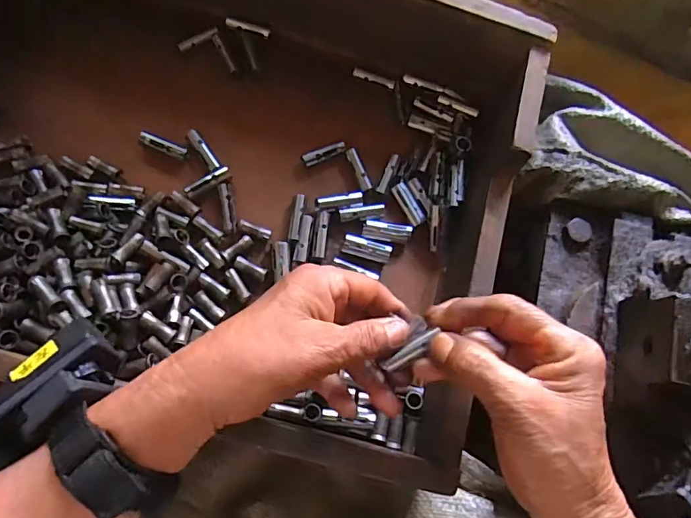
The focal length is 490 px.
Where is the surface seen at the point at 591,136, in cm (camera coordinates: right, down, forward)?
(19.5, -9.7, 39.0)

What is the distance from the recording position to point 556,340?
0.250 meters

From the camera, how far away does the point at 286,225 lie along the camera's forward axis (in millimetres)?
375

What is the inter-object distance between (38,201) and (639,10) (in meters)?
0.531

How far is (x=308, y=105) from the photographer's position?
399mm

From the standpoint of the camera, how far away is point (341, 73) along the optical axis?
41.0cm

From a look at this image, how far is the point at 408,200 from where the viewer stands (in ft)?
1.288

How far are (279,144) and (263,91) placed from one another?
47 mm

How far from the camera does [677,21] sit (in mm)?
438

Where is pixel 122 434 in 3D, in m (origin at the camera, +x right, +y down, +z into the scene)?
(-0.102, 0.080, 0.221)

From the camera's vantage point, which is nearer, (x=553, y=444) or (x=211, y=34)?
(x=553, y=444)

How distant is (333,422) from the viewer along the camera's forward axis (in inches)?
13.19

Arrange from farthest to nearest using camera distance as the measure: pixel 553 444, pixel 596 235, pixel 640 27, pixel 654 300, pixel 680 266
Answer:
pixel 640 27
pixel 596 235
pixel 680 266
pixel 654 300
pixel 553 444

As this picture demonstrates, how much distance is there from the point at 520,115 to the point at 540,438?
0.220m

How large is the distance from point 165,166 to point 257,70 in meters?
0.109

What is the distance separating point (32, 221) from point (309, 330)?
0.216 meters

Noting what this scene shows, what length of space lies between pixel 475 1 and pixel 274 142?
0.593 feet

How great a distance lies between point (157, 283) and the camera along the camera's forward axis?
12.93 inches

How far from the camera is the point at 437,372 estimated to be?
0.874ft

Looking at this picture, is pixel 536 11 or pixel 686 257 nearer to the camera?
pixel 686 257

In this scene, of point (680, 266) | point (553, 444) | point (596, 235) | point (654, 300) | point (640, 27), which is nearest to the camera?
point (553, 444)

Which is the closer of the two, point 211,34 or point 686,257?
point 686,257

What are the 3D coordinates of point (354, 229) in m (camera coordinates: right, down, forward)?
(0.007, -0.023, 0.379)
